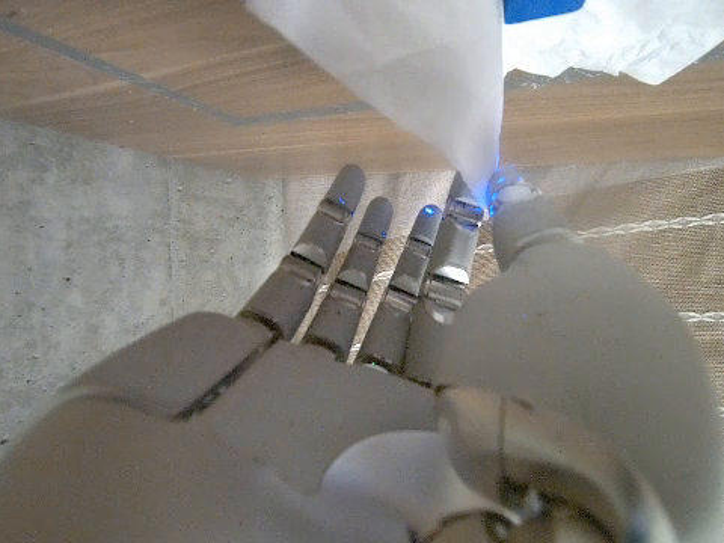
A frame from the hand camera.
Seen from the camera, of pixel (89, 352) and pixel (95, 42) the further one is pixel (89, 352).
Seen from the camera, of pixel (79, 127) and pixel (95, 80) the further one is pixel (79, 127).
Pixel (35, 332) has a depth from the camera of 0.414 m.
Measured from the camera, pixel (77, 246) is 0.445 m away.
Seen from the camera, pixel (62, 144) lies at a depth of 0.427 m.
